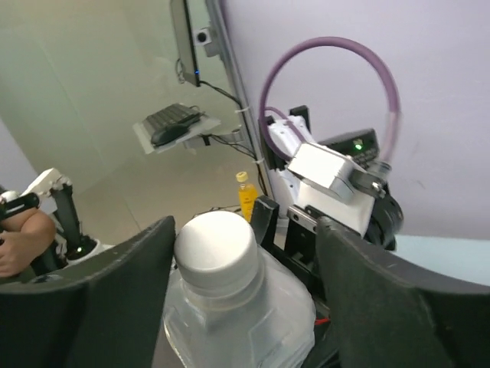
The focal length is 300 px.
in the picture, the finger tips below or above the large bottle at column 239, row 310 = above
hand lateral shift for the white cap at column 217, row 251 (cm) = left: 1.3
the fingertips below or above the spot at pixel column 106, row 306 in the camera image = above
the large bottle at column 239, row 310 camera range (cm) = 14.4
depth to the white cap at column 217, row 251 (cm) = 13.2
